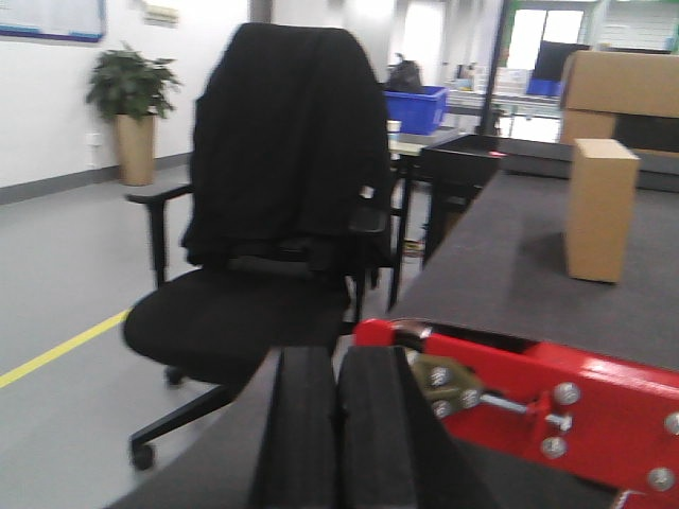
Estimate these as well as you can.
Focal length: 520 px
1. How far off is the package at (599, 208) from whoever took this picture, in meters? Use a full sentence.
The package at (599, 208) appears at a camera distance of 0.604 m.
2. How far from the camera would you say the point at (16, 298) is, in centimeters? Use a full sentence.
The distance from the camera to the point at (16, 298) is 213.2 cm.
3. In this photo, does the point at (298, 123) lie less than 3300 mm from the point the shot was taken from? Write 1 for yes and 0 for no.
1
